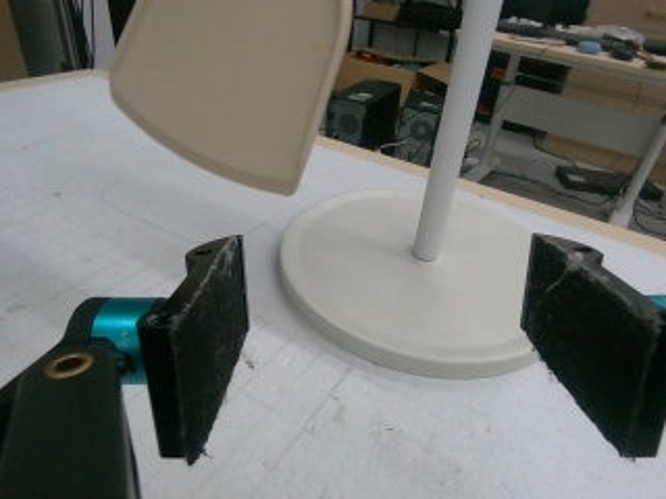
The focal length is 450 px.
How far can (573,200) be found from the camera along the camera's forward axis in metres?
1.935

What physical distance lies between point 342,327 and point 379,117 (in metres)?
1.644

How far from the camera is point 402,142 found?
180.3cm

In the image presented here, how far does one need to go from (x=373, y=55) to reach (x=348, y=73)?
29.4 centimetres

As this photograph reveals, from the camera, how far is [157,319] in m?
0.069

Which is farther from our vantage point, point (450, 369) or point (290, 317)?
point (290, 317)

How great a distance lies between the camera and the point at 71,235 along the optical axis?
1.080ft

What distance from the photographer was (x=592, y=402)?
79mm

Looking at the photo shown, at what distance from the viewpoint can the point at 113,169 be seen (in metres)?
0.423

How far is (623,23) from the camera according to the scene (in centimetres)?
197.1

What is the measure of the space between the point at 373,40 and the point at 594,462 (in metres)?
3.358

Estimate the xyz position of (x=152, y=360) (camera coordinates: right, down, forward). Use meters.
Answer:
(-0.027, 0.017, 0.067)

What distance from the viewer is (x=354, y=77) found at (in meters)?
2.511

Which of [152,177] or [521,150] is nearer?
[152,177]

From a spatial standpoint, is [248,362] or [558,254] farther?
[248,362]

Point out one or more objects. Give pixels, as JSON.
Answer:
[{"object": "spatula blade", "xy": [232, 84]}]

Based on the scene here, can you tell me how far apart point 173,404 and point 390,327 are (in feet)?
0.664

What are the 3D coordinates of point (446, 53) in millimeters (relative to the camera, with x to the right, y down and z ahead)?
(733, -1271, 2903)
